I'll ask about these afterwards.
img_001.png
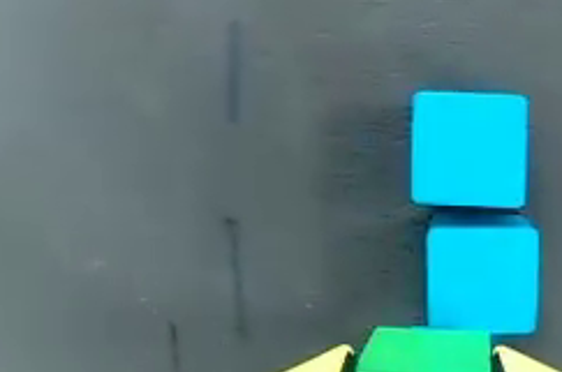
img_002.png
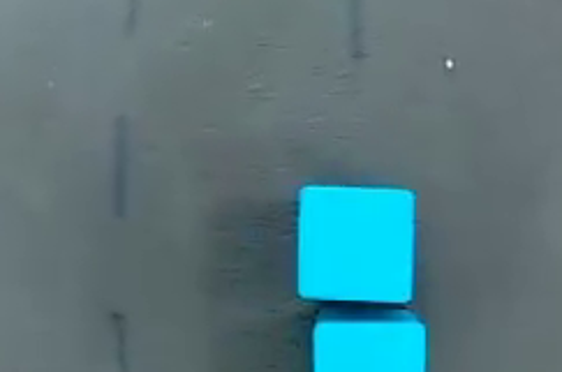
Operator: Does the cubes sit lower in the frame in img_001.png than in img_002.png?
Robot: No
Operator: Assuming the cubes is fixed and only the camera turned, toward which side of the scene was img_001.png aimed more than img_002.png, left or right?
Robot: Left
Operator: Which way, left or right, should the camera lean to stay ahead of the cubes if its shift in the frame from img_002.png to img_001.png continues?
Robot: Right
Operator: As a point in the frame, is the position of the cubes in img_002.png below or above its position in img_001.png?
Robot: Below
